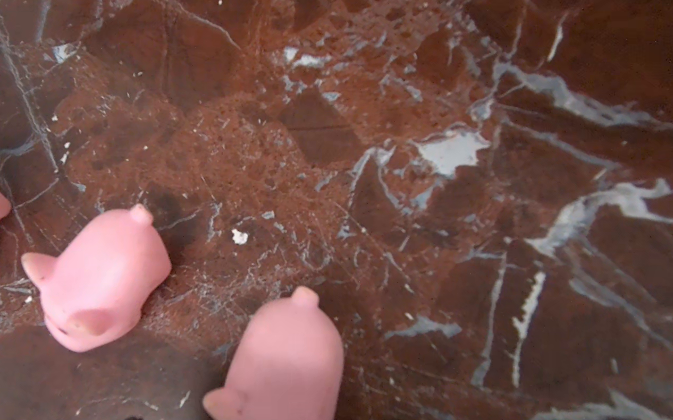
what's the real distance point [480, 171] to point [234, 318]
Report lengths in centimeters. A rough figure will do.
9 cm
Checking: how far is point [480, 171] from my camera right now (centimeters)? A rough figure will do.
13 cm
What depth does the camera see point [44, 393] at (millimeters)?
106 mm
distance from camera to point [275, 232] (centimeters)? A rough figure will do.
13 cm
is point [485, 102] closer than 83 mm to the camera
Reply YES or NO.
NO
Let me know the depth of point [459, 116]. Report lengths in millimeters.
140 mm
